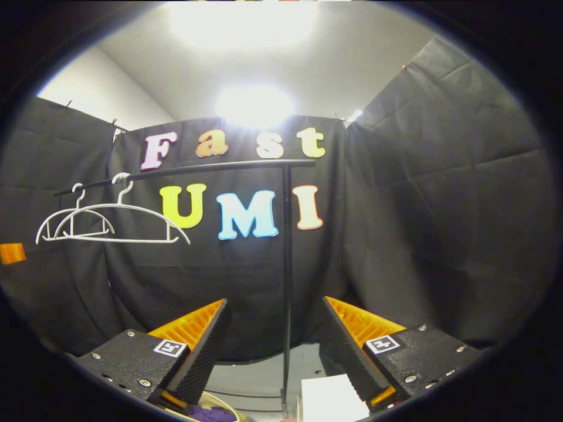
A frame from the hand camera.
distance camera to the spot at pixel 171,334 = 8 cm
